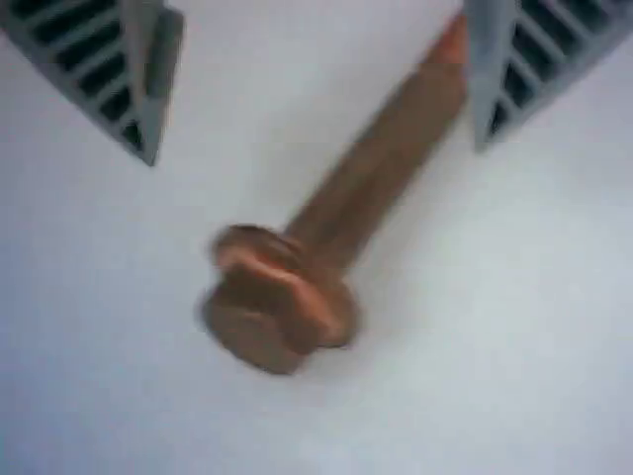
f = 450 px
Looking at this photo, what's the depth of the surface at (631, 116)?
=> 6.2 in
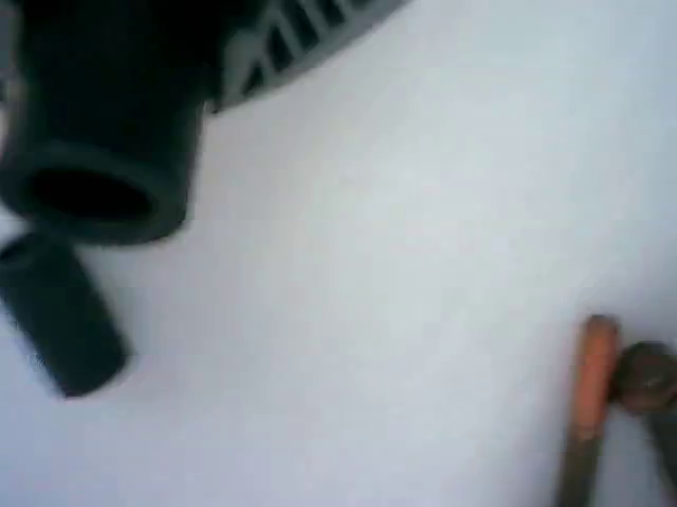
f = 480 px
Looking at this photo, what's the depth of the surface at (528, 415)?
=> 8.1 in
